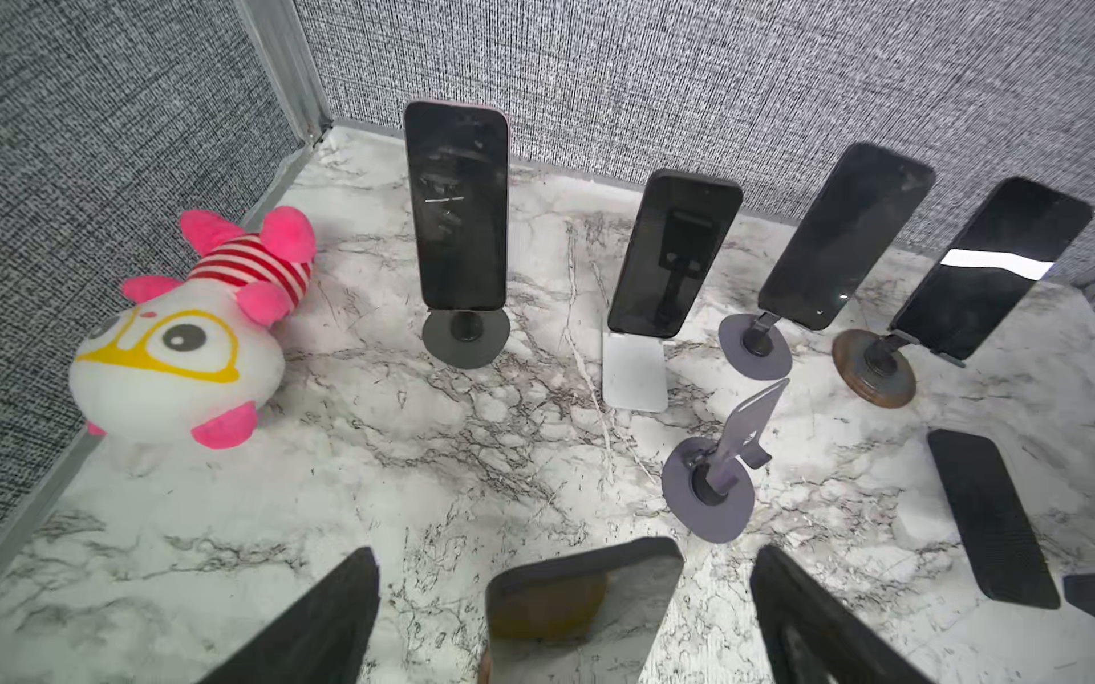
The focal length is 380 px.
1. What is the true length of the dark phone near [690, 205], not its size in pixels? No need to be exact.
about 14 centimeters
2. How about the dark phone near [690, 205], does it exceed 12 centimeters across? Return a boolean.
false
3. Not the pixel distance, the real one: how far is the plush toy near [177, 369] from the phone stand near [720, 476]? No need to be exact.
about 39 centimeters
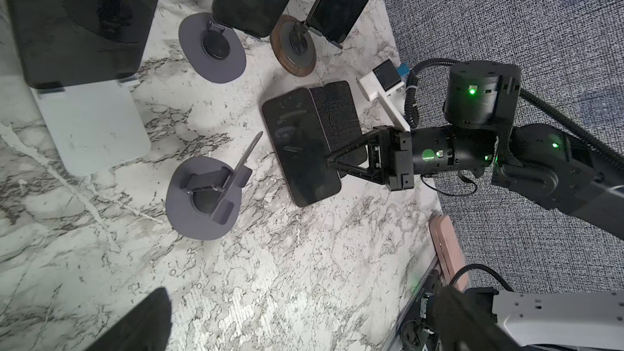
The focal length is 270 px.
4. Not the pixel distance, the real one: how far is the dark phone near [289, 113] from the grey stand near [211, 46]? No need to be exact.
about 13 centimeters
